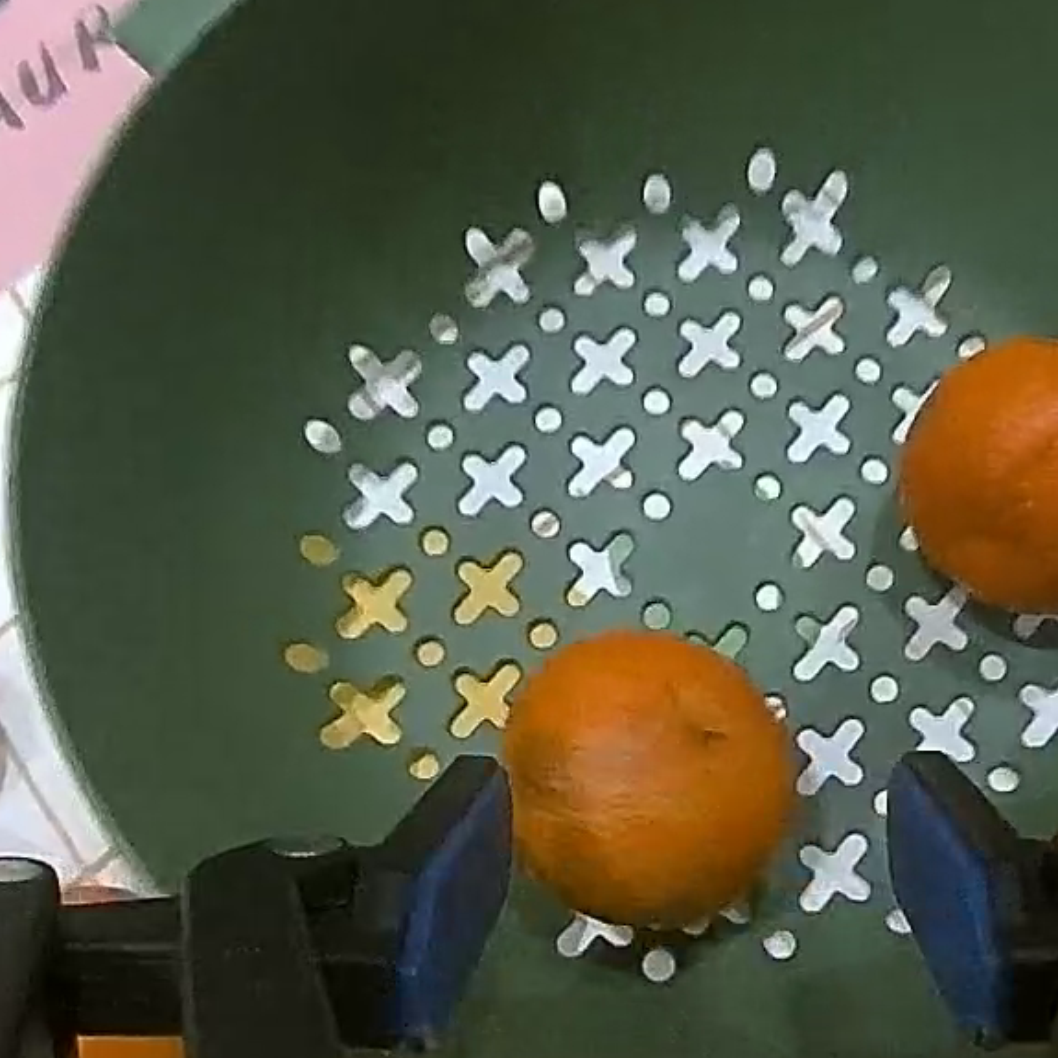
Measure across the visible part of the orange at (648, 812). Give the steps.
Actual span ≈ 4.4 cm
Endpoints: (648, 632), (648, 924)
Span in pixels = 924 - 632 = 292 px
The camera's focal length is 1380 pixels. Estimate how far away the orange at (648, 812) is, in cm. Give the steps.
Distance from the camera = focal length × actual span / span in pixels = 1380 × 4.4 / 292 = 20.8 cm
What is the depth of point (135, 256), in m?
0.188
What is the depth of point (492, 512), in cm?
25.0
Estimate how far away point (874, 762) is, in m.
0.236
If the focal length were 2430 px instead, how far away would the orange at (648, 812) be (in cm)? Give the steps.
Distance from the camera = focal length × actual span / span in pixels = 2430 × 4.4 / 292 = 36.6 cm
